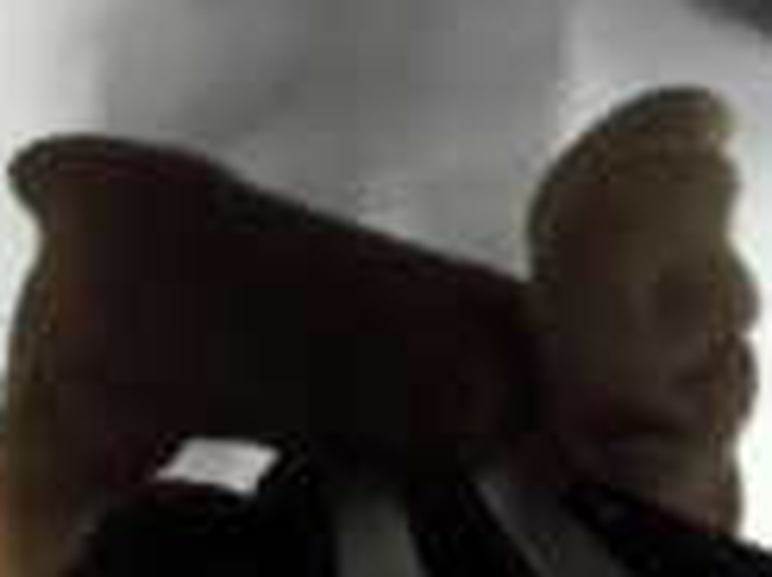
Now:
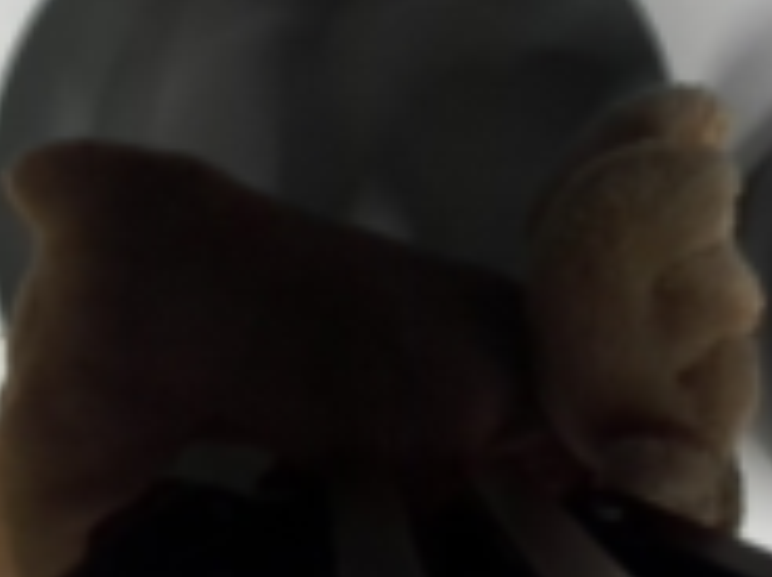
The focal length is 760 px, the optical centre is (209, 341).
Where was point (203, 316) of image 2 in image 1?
moved
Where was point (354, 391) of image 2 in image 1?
moved
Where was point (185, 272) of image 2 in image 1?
moved
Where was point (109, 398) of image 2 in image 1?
moved
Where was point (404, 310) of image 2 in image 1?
moved
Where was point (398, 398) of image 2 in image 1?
moved
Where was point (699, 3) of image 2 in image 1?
out of view
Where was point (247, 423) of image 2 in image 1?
moved
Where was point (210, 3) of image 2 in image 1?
out of view
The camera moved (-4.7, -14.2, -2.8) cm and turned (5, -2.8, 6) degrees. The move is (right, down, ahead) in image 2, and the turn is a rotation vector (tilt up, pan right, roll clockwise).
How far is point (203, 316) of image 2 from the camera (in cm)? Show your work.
Match in image 1: it moved, so can't triangulate
Depth by eye ≈ 13.2 cm
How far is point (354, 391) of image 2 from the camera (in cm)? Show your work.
Match in image 1: it moved, so can't triangulate
Depth by eye ≈ 12.9 cm
